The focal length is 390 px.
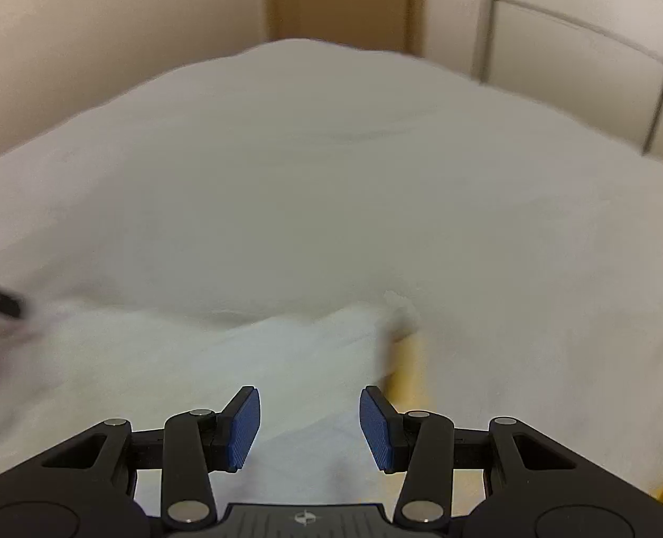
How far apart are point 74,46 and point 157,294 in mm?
1312

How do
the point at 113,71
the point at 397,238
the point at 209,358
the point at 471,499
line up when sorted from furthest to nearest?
the point at 113,71, the point at 397,238, the point at 209,358, the point at 471,499

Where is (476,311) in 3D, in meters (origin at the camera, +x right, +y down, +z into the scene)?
(0.101, 0.028, 0.263)

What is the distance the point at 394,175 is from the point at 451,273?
0.131m

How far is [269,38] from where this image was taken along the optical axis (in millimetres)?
1572

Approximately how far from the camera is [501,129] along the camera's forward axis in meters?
0.464

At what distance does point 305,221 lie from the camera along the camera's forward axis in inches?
12.79

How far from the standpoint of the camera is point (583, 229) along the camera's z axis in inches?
13.19

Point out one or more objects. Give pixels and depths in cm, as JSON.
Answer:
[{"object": "shirt", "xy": [231, 361], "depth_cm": 22.5}]

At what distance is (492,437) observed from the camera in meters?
0.084

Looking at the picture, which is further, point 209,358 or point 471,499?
point 209,358

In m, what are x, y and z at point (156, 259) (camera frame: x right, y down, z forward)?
(-0.138, -0.010, 0.293)

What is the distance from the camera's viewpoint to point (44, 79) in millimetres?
970

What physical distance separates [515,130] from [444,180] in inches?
7.63

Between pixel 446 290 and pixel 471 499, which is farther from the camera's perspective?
pixel 446 290

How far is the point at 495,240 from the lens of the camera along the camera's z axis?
315mm

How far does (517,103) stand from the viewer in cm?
53.9

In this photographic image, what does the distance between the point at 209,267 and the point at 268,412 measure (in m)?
0.128
